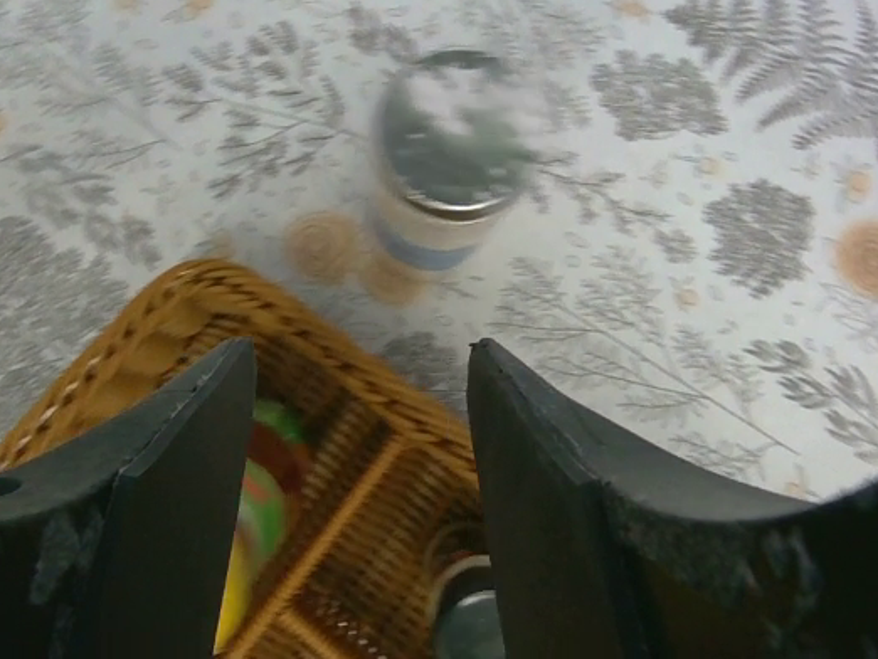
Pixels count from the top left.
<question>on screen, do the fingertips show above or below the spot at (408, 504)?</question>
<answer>above</answer>
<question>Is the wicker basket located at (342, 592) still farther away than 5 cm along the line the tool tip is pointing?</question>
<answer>no</answer>
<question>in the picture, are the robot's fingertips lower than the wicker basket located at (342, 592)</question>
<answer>no</answer>
